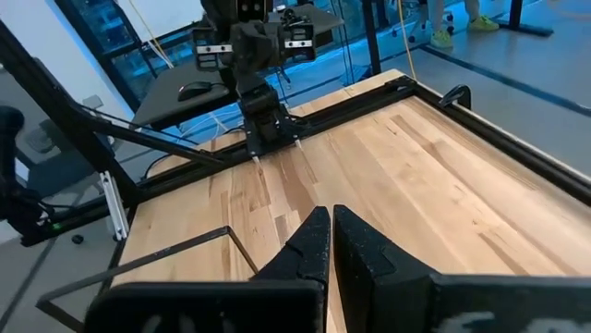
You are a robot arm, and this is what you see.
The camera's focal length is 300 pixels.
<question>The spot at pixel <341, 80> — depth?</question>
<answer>2.90m.</answer>
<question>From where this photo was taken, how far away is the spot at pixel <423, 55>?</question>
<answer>3.03m.</answer>
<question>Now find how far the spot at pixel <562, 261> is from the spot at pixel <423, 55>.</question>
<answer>3.10m.</answer>
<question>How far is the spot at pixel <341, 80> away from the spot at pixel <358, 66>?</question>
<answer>0.30m.</answer>
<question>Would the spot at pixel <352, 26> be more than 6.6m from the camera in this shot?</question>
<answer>No.</answer>
